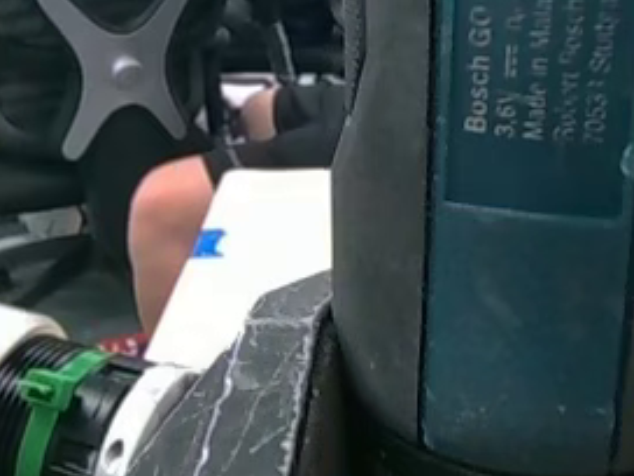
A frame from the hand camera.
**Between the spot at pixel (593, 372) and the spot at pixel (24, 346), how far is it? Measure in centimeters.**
25.2 centimeters

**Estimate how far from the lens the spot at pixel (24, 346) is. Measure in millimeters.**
293 millimeters

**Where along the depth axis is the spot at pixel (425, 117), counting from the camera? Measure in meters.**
0.063 meters

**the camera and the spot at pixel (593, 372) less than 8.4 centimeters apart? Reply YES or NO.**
YES

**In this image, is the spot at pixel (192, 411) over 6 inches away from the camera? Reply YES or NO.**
NO

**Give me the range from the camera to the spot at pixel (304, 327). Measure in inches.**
3.0 inches

